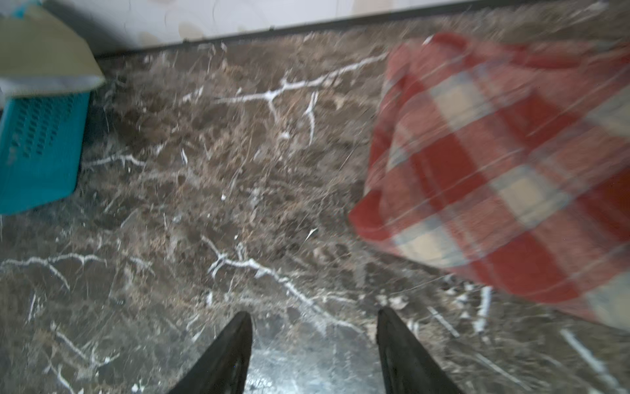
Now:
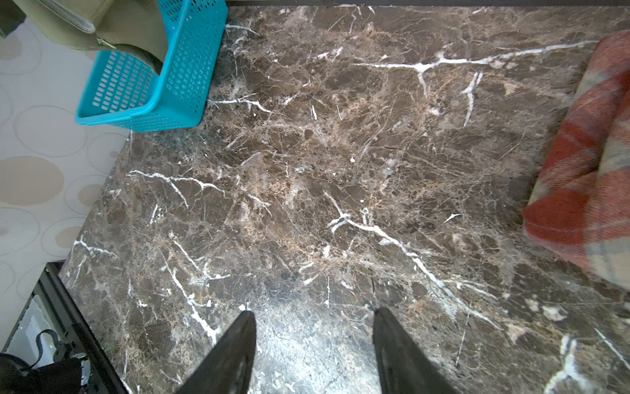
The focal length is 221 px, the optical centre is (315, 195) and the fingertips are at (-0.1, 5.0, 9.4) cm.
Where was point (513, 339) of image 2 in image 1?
[372, 338]
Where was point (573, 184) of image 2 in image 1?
[378, 184]
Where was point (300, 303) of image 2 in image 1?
[191, 363]
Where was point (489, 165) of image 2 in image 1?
[333, 177]
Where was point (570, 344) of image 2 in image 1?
[414, 328]
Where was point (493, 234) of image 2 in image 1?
[344, 241]
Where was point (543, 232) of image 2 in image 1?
[364, 233]
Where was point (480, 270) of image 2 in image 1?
[339, 278]
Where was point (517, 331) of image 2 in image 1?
[374, 329]
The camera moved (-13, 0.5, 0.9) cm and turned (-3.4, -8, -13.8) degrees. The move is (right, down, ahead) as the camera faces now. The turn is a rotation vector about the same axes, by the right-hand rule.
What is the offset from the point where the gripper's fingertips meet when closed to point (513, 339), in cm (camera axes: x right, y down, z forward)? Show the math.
Same point in image 1: (372, 338)
Lens distortion: small
With the camera's turn undone = (372, 338) rotated by (3.4, 8, 13.8) degrees = (368, 338)
Disparity in x = 368 − 513 = -145 px
Pixels from centre = 368 − 315 = 53 px
Depth = (focal length × move right − pixels from centre × move ahead) / disparity = (221 × (-13) − 53 × 0.9) / (-145) = (-2873 − 47.7) / (-145) = -2920.7 / (-145) = 20.1 cm
Right of the camera ≈ 18.2 cm
Down from the camera ≈ 12.4 cm
From the fingertips = (right, down, depth) − fingertips = (18.2, 12.4, 20.1) − (-0.1, 5.0, 9.4) = (18.3, 7.4, 10.7) cm
Would closing now pinch that exact spot? no
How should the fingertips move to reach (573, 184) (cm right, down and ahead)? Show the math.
Same point in image 1: (378, 184)
Lens distortion: small
With the camera's turn undone = (378, 184) rotated by (3.4, 8, 13.8) degrees = (415, 190)
Disparity in x = 415 − 573 = -158 px
Pixels from centre = 415 − 315 = 100 px
Depth = (focal length × move right − pixels from centre × move ahead) / disparity = (221 × (-13) − 100 × 0.9) / (-158) = (-2873 − 90) / (-158) = -2963 / (-158) = 18.8 cm
Right of the camera ≈ 22.1 cm
Down from the camera ≈ -0.9 cm
From the fingertips = (right, down, depth) − fingertips = (22.1, -0.9, 18.8) − (-0.1, 5.0, 9.4) = (22.2, -5.9, 9.4) cm
Would closing now pinch that exact spot? no
